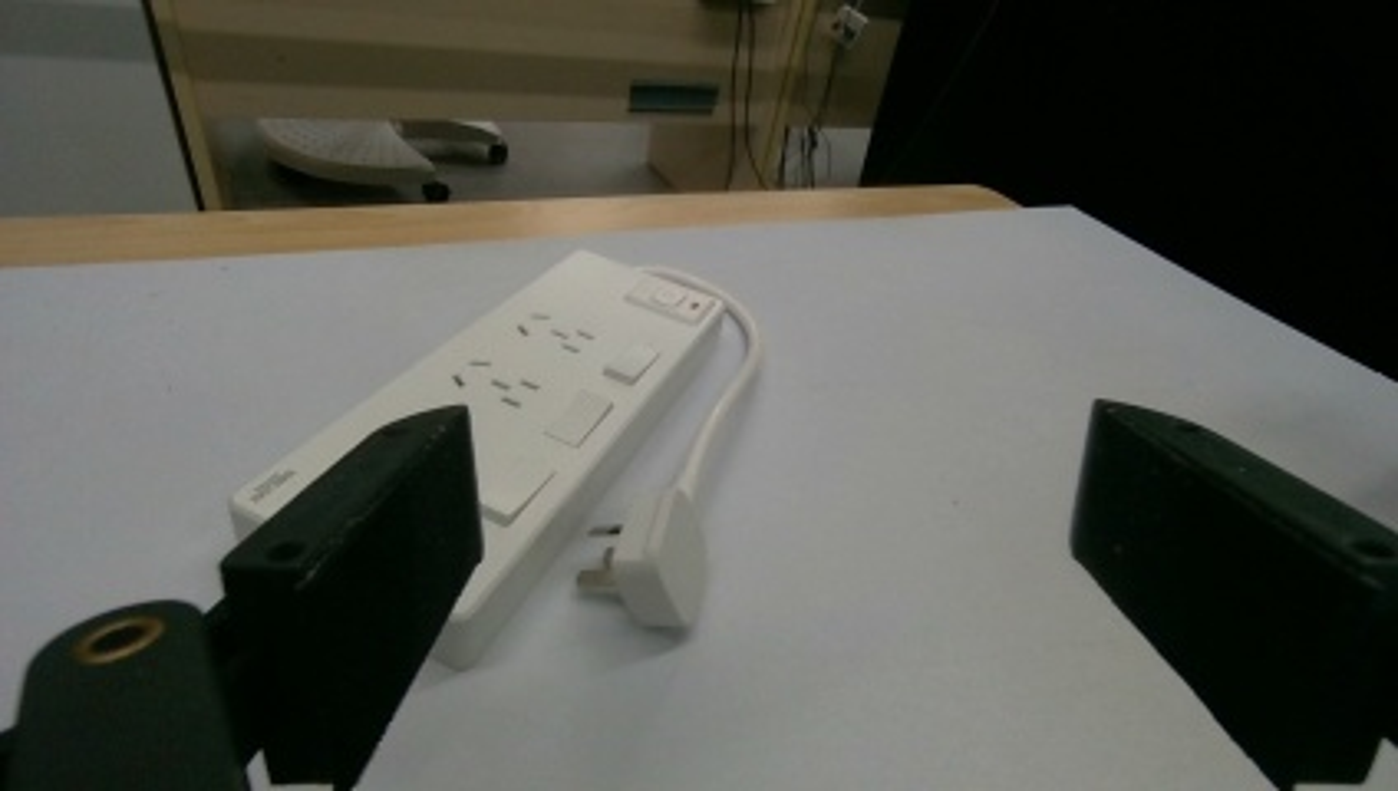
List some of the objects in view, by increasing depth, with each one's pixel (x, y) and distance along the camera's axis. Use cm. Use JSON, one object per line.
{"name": "white power strip", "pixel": [562, 380], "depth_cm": 28.8}
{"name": "white swivel chair base", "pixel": [334, 149], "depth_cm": 165.7}

